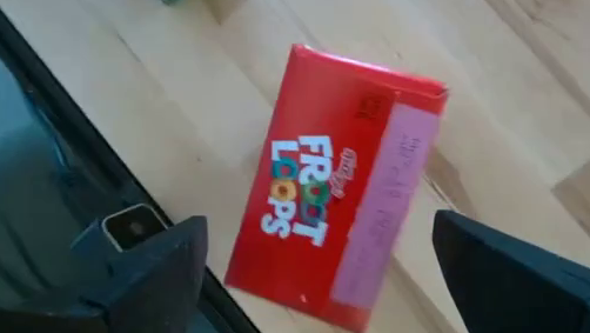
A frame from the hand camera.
distance from camera to the surface at (544, 311): 6.7 cm.
distance camera to the surface at (352, 131): 10.1 cm.
front-most of the surface at (453, 240), the surface at (301, 327): The surface at (453, 240).
closer to camera (the surface at (332, 231) vs the surface at (163, 110)): The surface at (332, 231).
the surface at (578, 159) camera distance: 20.5 cm.
3D distance between the surface at (352, 131) and the surface at (453, 240): 3.7 cm.
